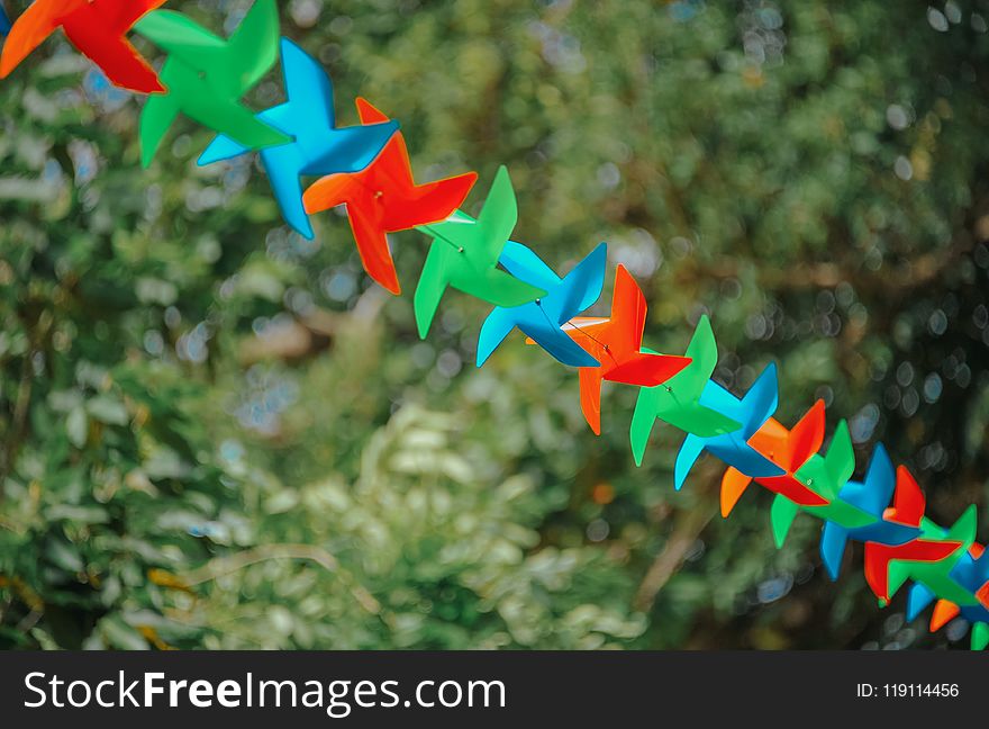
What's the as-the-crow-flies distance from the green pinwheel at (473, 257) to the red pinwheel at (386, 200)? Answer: 0.11 metres
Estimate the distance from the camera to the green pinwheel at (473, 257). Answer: 1.56 metres
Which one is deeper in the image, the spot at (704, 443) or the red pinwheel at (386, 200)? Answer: the spot at (704, 443)
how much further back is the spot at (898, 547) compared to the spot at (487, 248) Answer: 0.47 metres
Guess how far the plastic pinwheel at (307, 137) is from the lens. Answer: 1.42 metres
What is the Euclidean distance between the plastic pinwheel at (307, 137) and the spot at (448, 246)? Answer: 0.21 metres
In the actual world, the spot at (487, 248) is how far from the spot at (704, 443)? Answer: 0.40 metres
